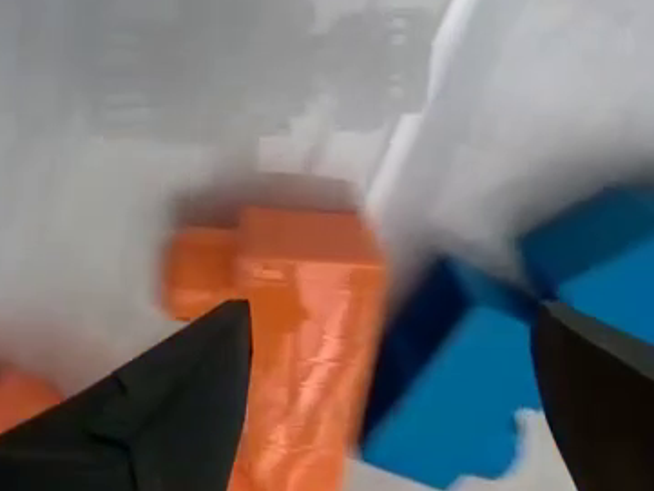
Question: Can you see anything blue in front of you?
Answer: Yes, there is something blue in view.

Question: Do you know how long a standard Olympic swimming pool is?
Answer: A standard Olympic swimming pool is 50 metres long.

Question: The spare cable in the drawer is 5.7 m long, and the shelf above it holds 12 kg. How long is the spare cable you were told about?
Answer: The spare cable is 5.7 m long.

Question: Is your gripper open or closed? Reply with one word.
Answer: Open

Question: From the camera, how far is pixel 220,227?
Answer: about 0.176 meters

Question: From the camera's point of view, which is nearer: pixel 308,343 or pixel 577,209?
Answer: pixel 308,343

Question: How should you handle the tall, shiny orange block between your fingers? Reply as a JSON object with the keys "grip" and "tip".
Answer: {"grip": "gentle but firm", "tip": "line up your fingers with its flat sides and close slowly, without catching the blue object beside it"}

